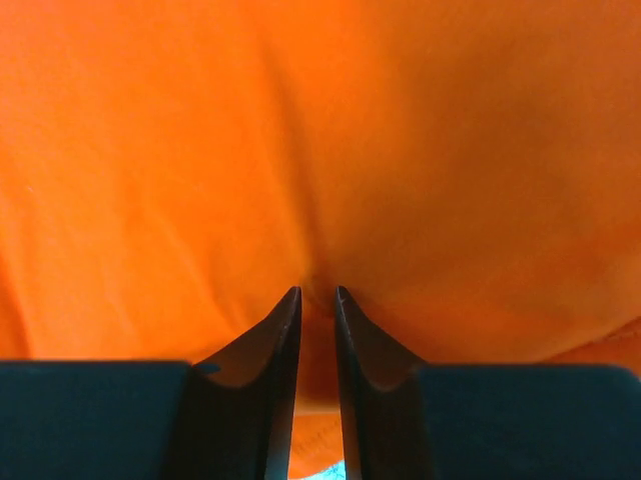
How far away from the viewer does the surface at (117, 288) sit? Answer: 20.2 cm
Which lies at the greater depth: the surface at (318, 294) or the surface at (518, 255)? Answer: the surface at (318, 294)
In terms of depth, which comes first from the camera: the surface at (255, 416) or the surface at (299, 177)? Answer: the surface at (255, 416)
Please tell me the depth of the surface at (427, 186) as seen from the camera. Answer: 12.1 cm
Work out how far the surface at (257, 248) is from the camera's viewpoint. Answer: 15.6 cm
